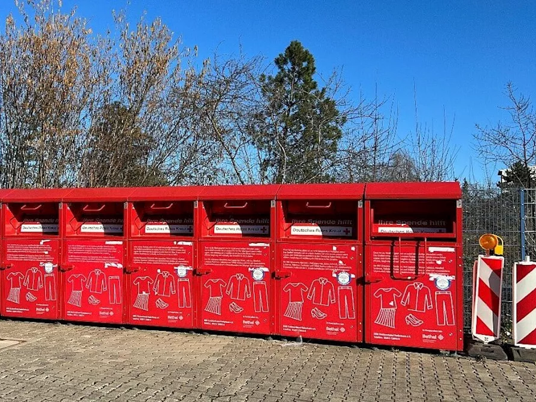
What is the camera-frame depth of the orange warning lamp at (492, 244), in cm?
738.3
